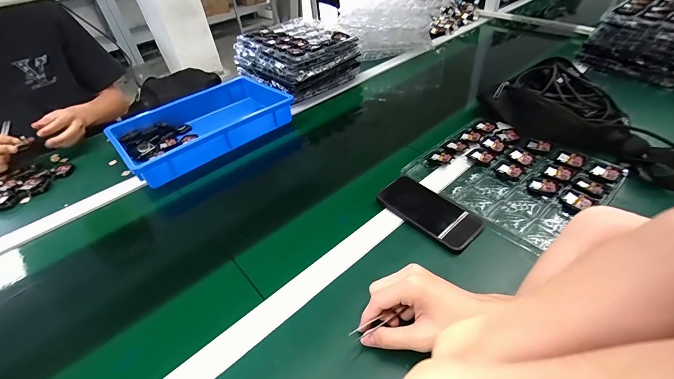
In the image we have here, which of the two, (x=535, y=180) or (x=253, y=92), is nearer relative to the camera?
(x=535, y=180)

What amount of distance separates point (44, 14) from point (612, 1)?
2.388 metres

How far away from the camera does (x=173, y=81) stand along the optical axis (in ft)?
2.758

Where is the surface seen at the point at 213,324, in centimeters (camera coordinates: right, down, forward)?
(-16.2, 17.6, 41.7)

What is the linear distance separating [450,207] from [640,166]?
1.111 ft

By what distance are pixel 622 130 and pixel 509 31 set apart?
36.00 inches

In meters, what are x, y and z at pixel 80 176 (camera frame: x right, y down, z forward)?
(-0.570, -0.029, 0.709)

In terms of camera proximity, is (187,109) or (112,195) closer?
(112,195)

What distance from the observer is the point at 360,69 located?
3.161 ft

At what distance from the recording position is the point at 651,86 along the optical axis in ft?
2.382

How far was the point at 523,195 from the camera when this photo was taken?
52.3cm

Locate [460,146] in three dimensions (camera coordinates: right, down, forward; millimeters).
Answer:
(244, -85, 630)

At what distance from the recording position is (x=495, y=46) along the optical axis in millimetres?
1418

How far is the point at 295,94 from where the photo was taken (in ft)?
2.737

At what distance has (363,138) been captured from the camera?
1060 mm

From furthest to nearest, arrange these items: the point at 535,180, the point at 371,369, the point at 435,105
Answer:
the point at 435,105, the point at 535,180, the point at 371,369

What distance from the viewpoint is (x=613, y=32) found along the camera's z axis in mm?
760

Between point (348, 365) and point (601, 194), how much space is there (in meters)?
0.468

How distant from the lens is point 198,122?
0.823 metres

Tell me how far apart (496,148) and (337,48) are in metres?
0.488

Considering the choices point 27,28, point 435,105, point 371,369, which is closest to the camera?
point 371,369

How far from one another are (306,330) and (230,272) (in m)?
0.152
